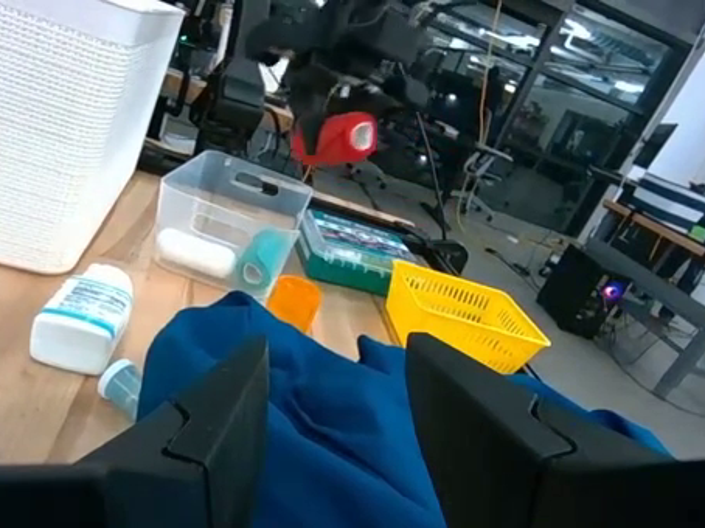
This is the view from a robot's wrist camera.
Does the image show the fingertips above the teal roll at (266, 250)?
No.
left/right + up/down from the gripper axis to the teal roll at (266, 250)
The gripper should go 4.2 centimeters left and 9.0 centimeters down.
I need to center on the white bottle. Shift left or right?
Pretty sure it's left.
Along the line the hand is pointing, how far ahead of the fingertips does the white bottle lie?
About 18.7 centimeters, forward only.
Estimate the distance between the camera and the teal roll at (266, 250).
48.6 centimeters.
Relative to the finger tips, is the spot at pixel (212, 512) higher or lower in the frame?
The spot at pixel (212, 512) is lower in the frame.
